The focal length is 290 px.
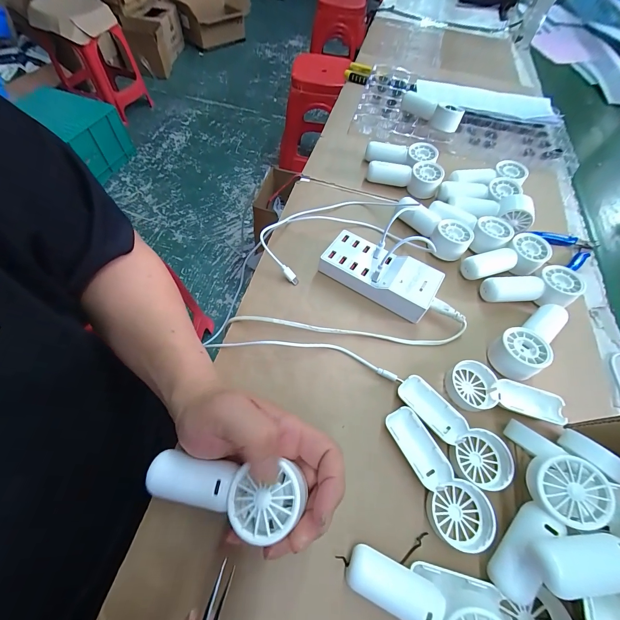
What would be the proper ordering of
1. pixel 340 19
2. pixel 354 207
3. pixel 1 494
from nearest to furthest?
1. pixel 1 494
2. pixel 354 207
3. pixel 340 19

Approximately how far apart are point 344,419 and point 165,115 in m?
2.020

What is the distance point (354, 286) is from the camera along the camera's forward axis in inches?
13.69

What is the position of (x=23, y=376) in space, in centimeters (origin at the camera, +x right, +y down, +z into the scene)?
(-30.7, 7.2, 31.1)

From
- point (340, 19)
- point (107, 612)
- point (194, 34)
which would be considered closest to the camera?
point (107, 612)

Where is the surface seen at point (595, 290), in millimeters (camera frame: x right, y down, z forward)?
(375, -26, 381)

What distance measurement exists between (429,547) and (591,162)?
1417 mm

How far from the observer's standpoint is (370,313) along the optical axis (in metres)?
0.339

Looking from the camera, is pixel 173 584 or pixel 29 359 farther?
pixel 29 359

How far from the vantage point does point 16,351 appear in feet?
1.003

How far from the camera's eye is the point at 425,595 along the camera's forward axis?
20.3 cm

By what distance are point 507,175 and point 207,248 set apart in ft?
3.649

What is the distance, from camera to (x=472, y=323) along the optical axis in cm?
33.8

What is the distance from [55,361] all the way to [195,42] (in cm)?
253.5

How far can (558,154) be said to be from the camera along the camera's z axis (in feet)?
1.676

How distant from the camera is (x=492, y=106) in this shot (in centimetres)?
55.5

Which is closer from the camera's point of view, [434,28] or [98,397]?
[98,397]

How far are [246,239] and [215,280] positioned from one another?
0.800ft

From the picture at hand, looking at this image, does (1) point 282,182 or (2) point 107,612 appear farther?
(1) point 282,182

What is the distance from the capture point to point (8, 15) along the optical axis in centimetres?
141.7

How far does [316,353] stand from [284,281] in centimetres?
10.2

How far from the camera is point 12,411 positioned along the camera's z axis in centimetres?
30.6

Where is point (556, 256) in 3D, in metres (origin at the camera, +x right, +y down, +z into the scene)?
(0.351, -0.077, 0.414)
